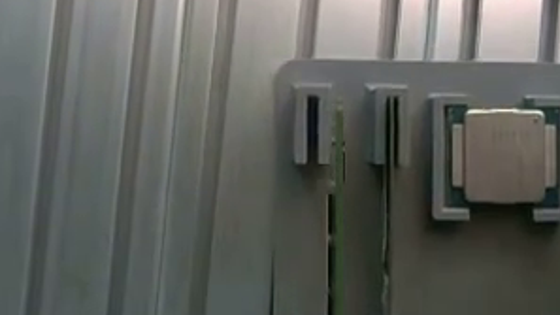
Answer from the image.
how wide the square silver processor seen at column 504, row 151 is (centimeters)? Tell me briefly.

Approximately 3.9cm.

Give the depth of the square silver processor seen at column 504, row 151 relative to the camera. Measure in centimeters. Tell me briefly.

Depth: 34.4cm.

